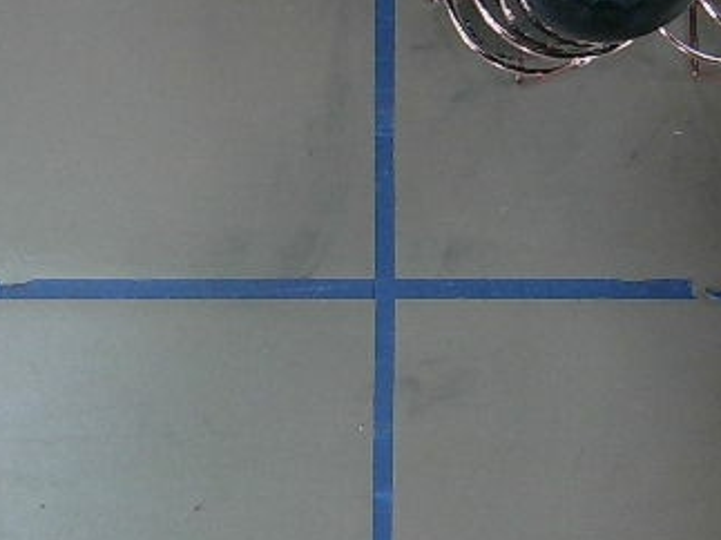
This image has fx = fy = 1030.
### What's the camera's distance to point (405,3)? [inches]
Roughly 20 inches from the viewpoint.

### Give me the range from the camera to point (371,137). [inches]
It's 20 inches away.

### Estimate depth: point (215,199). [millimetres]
It's 504 millimetres away.

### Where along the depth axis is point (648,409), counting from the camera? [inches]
I'd estimate 21 inches.

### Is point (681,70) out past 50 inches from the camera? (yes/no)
no

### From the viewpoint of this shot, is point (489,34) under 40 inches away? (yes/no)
yes

